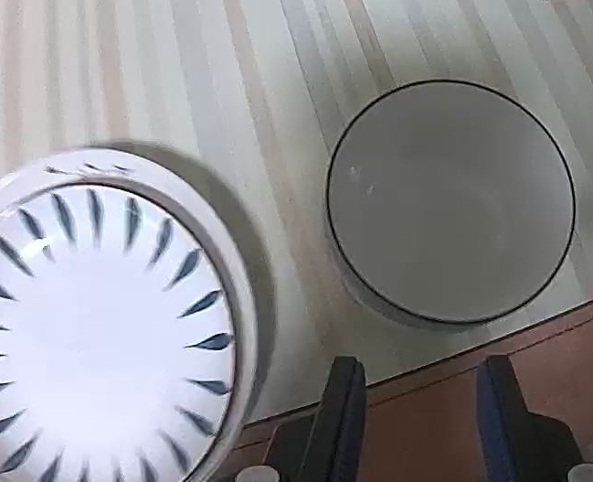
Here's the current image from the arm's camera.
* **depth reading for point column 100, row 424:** 29.0 cm.
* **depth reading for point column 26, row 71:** 36.7 cm.
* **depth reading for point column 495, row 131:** 26.8 cm.
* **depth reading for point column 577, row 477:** 6.9 cm.
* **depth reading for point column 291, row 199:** 34.0 cm.
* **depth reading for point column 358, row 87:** 35.7 cm.
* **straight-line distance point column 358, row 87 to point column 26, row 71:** 24.6 cm.
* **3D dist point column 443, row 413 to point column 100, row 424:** 19.7 cm.
